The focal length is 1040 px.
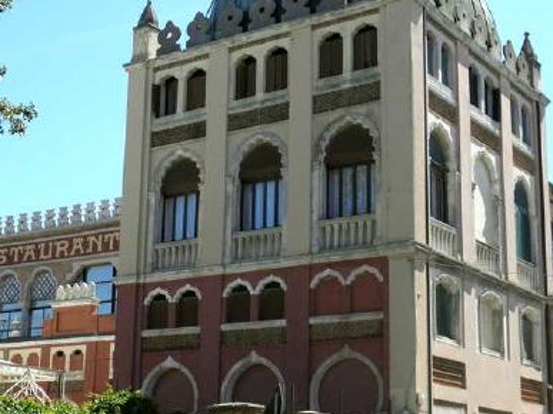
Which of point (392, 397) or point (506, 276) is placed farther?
point (506, 276)

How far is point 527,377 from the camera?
3194 centimetres

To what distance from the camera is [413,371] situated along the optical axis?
84.5 feet

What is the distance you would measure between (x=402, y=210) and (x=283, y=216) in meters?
3.66

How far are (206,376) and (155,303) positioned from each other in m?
3.07

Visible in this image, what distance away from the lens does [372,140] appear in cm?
2840

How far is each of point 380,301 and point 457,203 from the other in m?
4.44

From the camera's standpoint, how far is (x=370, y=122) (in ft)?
93.1

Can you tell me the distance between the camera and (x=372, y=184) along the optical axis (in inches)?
1108

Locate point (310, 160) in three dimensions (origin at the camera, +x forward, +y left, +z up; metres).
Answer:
(28.80, -0.95, 1.28)

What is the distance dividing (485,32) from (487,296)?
8784 mm

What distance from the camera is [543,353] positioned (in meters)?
33.0

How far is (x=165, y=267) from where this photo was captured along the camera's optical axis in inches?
1216

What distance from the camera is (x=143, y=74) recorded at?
33.1 metres

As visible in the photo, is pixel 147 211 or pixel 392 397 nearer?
pixel 392 397

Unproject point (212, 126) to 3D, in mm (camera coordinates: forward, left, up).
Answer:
(31009, 1919, 2406)

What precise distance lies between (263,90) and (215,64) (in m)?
2.03

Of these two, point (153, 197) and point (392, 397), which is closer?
point (392, 397)

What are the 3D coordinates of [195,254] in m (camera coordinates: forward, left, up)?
(30.42, 2.39, -1.41)

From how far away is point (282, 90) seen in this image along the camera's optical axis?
99.5ft

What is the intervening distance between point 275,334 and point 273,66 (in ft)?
26.6
